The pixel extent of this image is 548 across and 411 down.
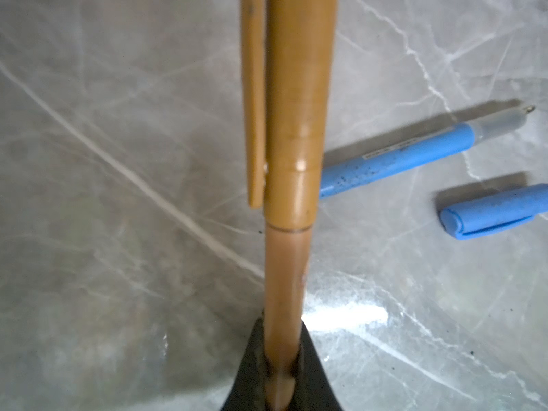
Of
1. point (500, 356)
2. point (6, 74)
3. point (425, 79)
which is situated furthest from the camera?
point (500, 356)

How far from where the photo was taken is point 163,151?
8.7 cm

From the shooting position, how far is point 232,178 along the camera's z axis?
91 millimetres

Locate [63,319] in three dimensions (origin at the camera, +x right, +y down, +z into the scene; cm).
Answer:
(-7.7, 3.9, 8.6)

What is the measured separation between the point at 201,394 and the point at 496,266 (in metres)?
0.154

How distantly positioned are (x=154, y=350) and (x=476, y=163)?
16.4 cm

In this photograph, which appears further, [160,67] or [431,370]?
[431,370]

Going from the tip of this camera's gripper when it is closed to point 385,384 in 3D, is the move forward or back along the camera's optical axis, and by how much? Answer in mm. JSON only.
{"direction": "forward", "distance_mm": 18}

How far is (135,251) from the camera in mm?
88

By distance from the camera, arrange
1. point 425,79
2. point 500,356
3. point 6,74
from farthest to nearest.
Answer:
point 500,356 → point 425,79 → point 6,74

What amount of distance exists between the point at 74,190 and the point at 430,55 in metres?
0.153

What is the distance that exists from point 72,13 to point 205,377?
0.440 ft

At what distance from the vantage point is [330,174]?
9.2 centimetres

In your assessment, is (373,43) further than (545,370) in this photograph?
No

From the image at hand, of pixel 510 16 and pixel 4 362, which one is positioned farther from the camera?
pixel 510 16

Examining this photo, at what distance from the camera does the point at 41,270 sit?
83 mm

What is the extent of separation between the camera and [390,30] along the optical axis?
0.319 ft

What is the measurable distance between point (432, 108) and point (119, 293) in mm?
150

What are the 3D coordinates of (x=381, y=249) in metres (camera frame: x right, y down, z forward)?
(0.049, 0.019, 0.106)

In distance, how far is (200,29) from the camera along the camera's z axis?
3.34 inches

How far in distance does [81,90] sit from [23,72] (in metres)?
0.017

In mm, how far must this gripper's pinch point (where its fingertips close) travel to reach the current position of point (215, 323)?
25

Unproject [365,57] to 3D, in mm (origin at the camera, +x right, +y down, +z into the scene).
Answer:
(39, -58, 96)

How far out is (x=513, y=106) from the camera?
11.1 centimetres

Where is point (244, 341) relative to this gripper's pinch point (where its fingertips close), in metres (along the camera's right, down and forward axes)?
(-0.013, 0.004, 0.004)

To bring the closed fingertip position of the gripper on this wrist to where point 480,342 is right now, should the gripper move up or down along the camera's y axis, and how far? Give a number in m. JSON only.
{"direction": "down", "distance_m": 0.018}

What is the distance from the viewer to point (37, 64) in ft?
0.255
